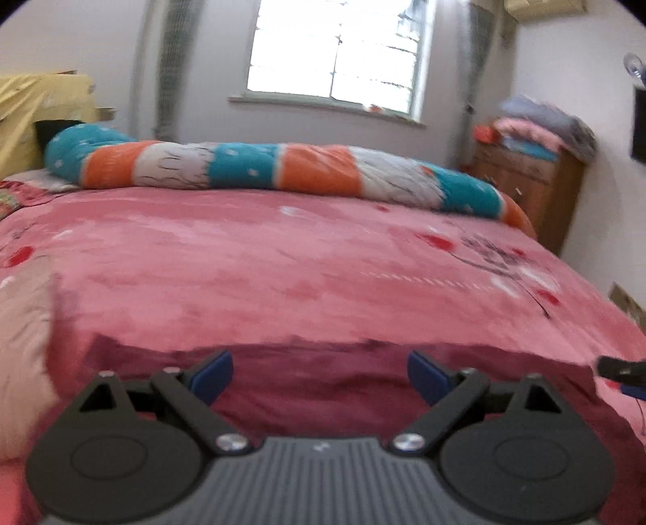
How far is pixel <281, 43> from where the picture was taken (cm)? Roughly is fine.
169
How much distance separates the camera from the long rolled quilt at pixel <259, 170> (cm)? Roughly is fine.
80
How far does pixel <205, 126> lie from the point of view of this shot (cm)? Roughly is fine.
190
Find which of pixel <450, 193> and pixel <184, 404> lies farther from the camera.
pixel <450, 193>
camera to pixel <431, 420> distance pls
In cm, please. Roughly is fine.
7
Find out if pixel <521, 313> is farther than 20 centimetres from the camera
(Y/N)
Y
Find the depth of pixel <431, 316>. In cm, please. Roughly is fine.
35
